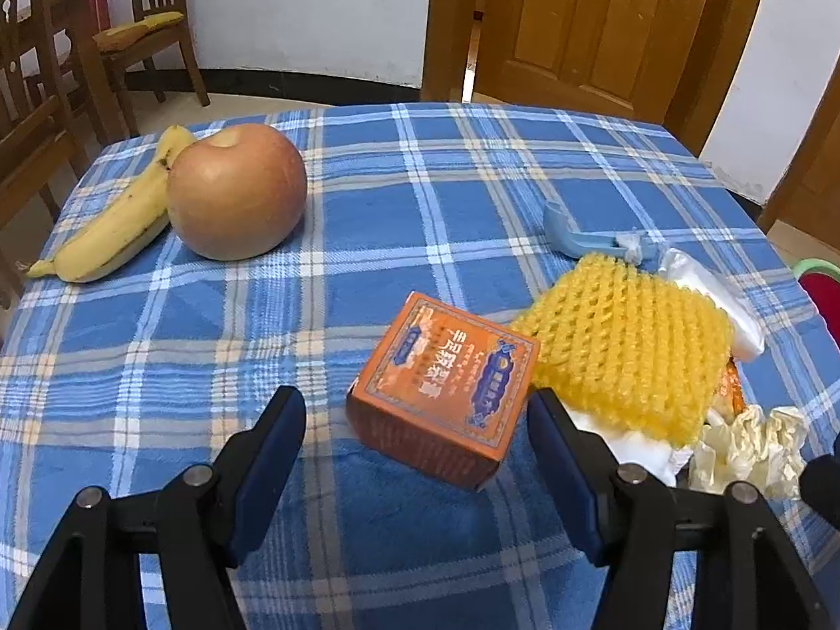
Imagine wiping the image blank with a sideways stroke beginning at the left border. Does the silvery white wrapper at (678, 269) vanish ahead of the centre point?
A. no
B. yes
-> A
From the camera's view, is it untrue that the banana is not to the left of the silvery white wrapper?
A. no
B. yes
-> B
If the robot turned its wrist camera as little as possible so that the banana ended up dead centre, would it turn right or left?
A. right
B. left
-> B
